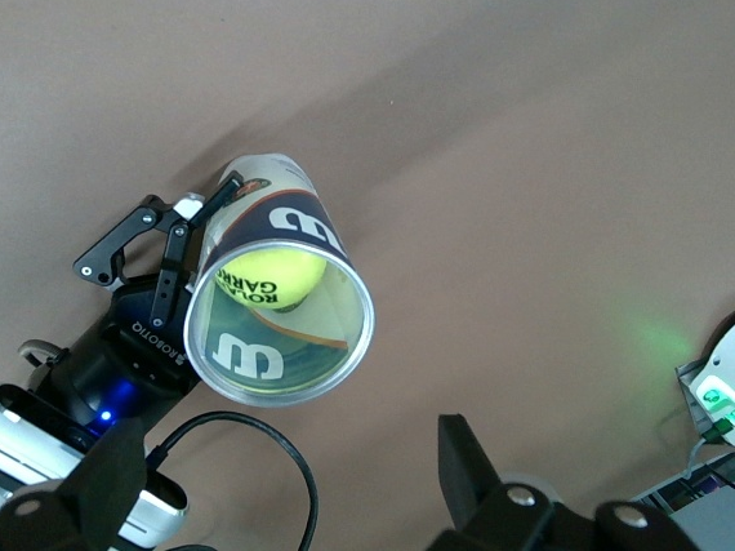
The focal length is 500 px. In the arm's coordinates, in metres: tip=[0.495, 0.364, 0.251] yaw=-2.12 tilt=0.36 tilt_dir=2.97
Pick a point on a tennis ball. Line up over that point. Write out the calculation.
Tennis ball: pixel (276, 279)
Going straight down, the gripper lands at: (275, 281)
Offset right in the picture ≈ 0.000 m
Offset up in the picture ≈ 0.001 m
Picture right, in the arm's axes = (cos(yaw), sin(yaw)) = (cos(-2.12), sin(-2.12)) = (-0.522, -0.853)
Picture up, in the arm's axes = (-sin(yaw), cos(yaw)) = (0.853, -0.522)
Move = offset right × picture right + offset up × picture up = 0.000 × (-0.522, -0.853) + 0.001 × (0.853, -0.522) = (0.001, -0.001) m
Target = tip + move = (0.495, 0.364) + (0.001, -0.001) = (0.496, 0.363) m
Length of the move = √(0.001² + (-0.001)²) = 0.001 m
Lined up to begin with (within 0.02 m)? 0.001 < 0.02, so yes
